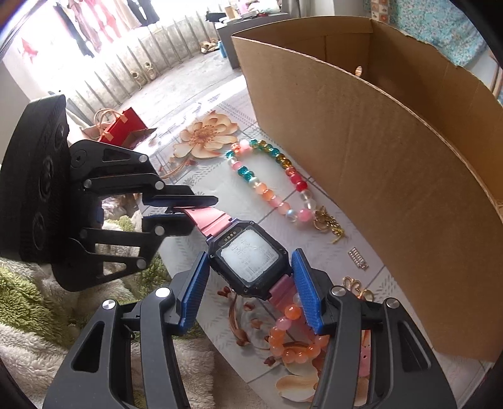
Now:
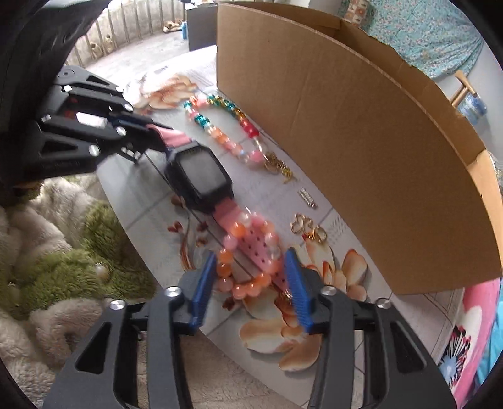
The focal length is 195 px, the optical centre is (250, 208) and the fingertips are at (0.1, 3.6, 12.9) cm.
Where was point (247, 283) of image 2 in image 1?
[288, 345]
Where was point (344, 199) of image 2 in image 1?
[395, 257]
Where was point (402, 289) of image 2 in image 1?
[445, 345]
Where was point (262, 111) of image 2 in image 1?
[310, 161]
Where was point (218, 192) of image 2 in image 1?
[271, 274]
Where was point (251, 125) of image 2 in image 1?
[298, 175]
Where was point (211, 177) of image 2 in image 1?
[260, 259]
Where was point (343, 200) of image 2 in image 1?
[395, 258]
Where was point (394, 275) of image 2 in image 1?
[438, 331]
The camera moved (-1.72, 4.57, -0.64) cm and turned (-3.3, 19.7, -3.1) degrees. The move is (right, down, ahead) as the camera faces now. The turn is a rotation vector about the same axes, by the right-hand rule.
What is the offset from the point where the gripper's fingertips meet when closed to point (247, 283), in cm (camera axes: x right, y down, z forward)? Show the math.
Same point in image 1: (288, 345)
Lens distortion: too large to triangulate
Depth ≈ 13.3 cm
Right of the camera ≈ -0.3 cm
Down from the camera ≈ 5.4 cm
From the fingertips = (right, down, depth) − fingertips = (-0.3, 5.4, 13.3) − (0.1, 3.6, 12.9) = (-0.4, 1.8, 0.4) cm
Between the fingers? maybe
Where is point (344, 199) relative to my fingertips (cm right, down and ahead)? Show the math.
Same point in image 1: (395, 257)
Lens distortion: too large to triangulate
Depth ≈ 15.2 cm
Right of the camera ≈ 8.0 cm
Down from the camera ≈ -0.8 cm
From the fingertips = (right, down, depth) − fingertips = (8.0, -0.8, 15.2) − (0.1, 3.6, 12.9) = (7.9, -4.4, 2.3) cm
Between the fingers? no
